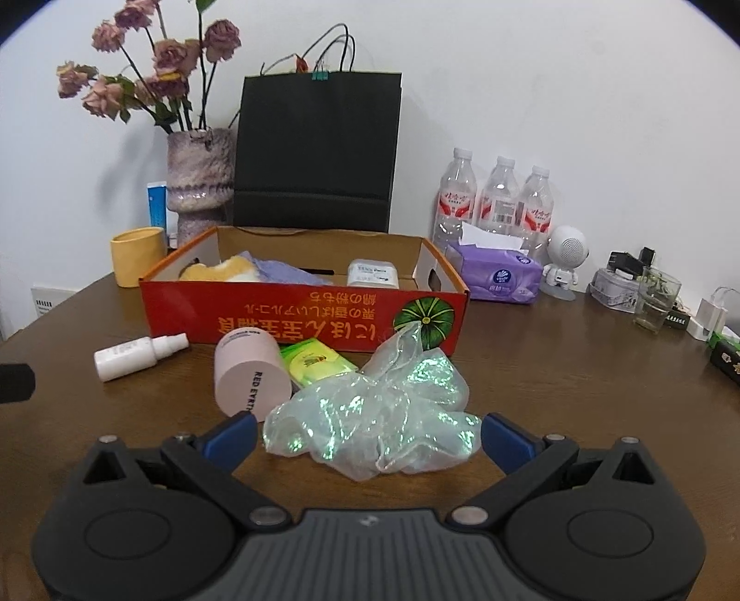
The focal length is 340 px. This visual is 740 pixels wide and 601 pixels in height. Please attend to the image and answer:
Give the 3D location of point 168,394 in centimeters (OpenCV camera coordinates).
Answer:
(-17.4, 5.2, 25.7)

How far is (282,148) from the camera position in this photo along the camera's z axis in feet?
1.517

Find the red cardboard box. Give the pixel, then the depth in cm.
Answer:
(301, 319), 31.9 cm

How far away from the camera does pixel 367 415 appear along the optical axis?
20.0cm

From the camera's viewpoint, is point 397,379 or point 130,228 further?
point 130,228

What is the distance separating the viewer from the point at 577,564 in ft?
0.124

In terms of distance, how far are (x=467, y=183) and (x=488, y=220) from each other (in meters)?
0.074

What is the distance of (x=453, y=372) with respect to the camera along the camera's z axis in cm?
23.1

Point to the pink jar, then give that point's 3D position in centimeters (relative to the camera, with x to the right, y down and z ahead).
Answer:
(252,375), at (-8.0, 2.8, 22.4)

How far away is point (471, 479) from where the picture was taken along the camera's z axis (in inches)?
8.44

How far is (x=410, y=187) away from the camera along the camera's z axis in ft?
1.924

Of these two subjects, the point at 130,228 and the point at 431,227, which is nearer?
the point at 431,227

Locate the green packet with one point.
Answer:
[315,365]

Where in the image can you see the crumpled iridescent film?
(375,416)

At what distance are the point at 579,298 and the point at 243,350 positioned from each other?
0.618m

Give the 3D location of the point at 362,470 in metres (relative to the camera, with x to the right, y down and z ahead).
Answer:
(-0.005, 0.082, 0.195)

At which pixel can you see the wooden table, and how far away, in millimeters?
(555, 370), 347 millimeters

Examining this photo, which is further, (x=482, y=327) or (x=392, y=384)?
(x=482, y=327)

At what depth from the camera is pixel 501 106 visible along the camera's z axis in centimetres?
48.9

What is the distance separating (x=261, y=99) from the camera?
428 mm

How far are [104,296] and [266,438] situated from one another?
0.419 meters

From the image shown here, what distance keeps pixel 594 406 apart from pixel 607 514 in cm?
30.6
